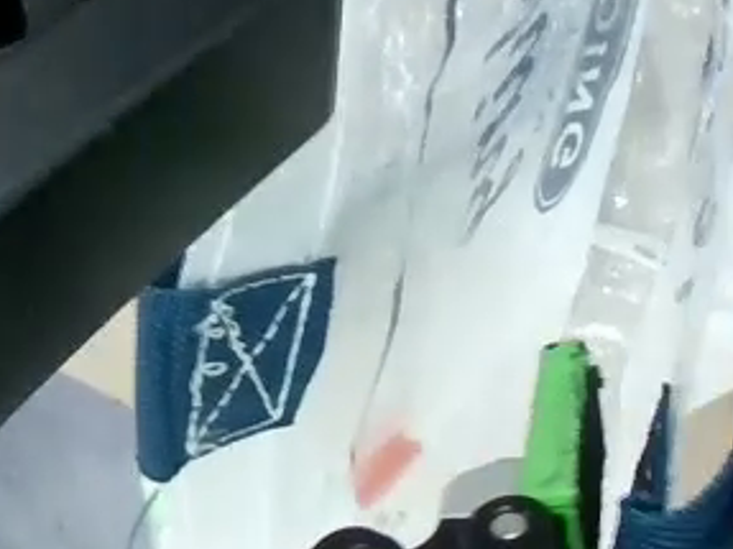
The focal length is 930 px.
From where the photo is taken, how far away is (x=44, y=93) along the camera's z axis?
0.270ft

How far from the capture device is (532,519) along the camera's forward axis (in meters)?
0.102

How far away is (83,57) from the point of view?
0.084 m

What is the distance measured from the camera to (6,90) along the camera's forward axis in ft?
0.269

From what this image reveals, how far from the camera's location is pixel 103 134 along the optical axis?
0.269ft

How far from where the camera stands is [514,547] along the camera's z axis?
0.322 feet
